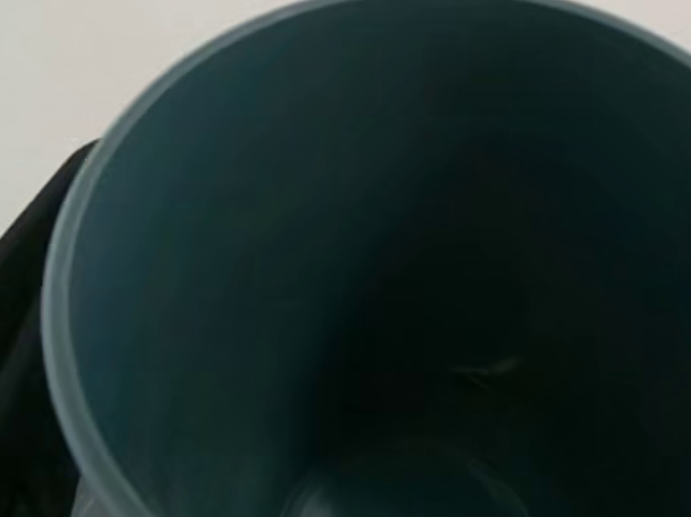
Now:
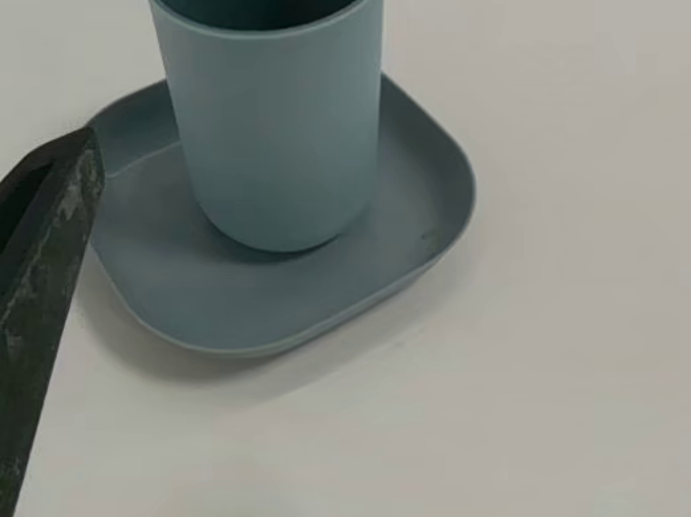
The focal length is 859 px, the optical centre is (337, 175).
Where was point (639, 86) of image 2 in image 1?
out of view
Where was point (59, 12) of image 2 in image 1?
out of view
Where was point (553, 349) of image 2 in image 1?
out of view
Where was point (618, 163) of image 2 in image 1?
out of view
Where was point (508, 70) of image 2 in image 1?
out of view
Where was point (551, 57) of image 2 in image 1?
out of view
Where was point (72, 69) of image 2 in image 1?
out of view
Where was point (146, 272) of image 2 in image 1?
out of view
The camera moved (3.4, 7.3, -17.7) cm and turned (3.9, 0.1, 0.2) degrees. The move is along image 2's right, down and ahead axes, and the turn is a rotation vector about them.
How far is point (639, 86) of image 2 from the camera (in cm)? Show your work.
Match in image 1: out of view, so can't triangulate
Depth ≈ 37.5 cm
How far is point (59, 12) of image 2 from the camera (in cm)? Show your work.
Match in image 1: out of view, so can't triangulate
Depth ≈ 42.7 cm
